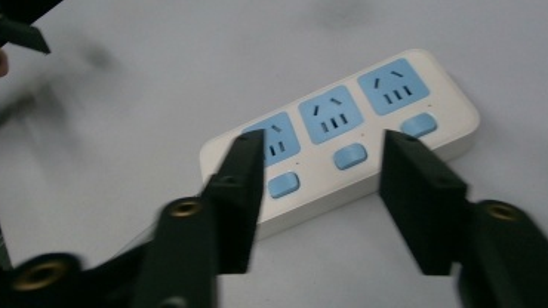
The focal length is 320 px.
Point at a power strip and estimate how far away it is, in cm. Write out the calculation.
Position in the image: (402, 96)
Edge pixels: (317, 92), (361, 196)
Apparent size = √((361 − 317)² + (196 − 92)²) = 113 px
Physical size ≈ 7.2 cm
Distance = focal length × physical size / apparent size = 320 × 7.2 / 113 = 20.4 cm
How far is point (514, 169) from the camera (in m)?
0.181
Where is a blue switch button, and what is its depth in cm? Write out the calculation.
Position in the image: (351, 156)
Edge pixels: (335, 163), (364, 149)
Apparent size = √((364 − 335)² + (163 − 149)²) = 32 px
Physical size ≈ 1.8 cm
Distance = focal length × physical size / apparent size = 320 × 1.8 / 32 = 18.0 cm
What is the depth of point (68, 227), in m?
0.262
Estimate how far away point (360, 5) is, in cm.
28.5
